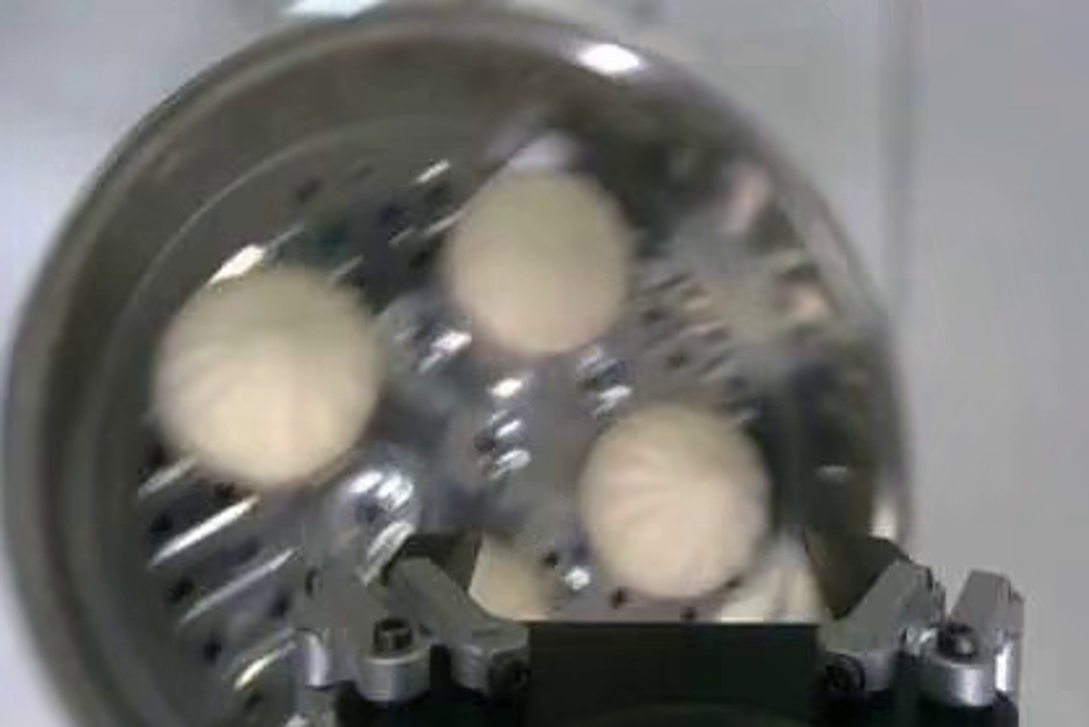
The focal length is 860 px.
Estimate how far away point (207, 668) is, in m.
0.284
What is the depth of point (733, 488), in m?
0.316
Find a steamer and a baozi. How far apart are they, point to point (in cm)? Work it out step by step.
Steamer: pixel (89, 381), depth ≈ 27.1 cm
Baozi: pixel (537, 261), depth ≈ 32.7 cm
Difference in the image plane ≈ 14.6 cm
Depth difference = 32.7 − 27.1 = 5.6 cm
Distance = √(difference in the image plane² + depth difference²) = √(14.6² + 5.6²) = 15.6 cm
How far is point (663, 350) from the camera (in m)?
0.376
